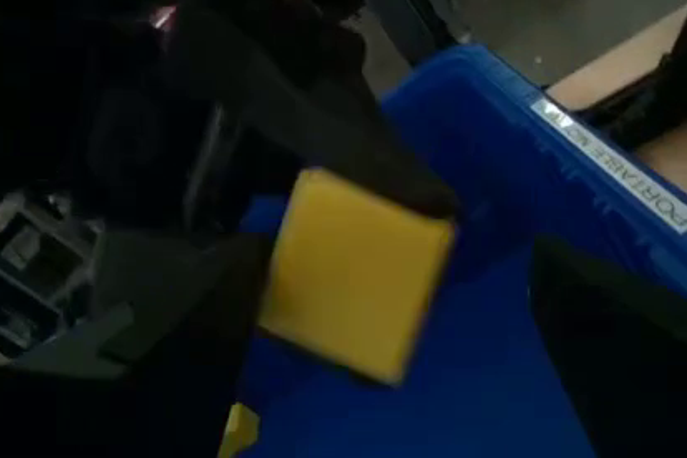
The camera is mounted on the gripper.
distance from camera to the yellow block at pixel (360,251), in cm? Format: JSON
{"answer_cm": 10.8}
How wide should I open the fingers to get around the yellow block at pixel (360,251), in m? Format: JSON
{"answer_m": 0.033}
